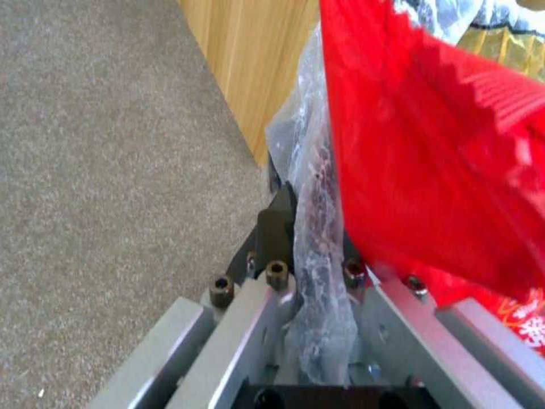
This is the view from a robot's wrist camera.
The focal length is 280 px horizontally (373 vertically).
How far do you reckon the spot at (43,374) is from the spot at (127,119) in inches? Answer in JSON. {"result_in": 10.7}
What's the camera depth reading for the spot at (118,65) in inches? Answer in JSON. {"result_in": 18.3}
Measure the spot at (231,182) to the spot at (158,33), straight line. (in inches) Answer in JSON. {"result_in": 11.4}
which is deeper the spot at (192,157) or the spot at (69,316)
Answer in JSON. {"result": "spot at (192,157)"}
The spot at (43,374) vs the spot at (158,33): is the first one nearer the camera? Answer in JSON. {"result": true}
Quick one: depth of the spot at (127,119) in inches? Answer in JSON. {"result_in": 16.6}
Need depth of the spot at (231,182) from the camera. (in inches) Answer in JSON. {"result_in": 17.0}
distance the spot at (69,316) and the spot at (118,65)
(in inches) Answer in JSON. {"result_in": 12.7}
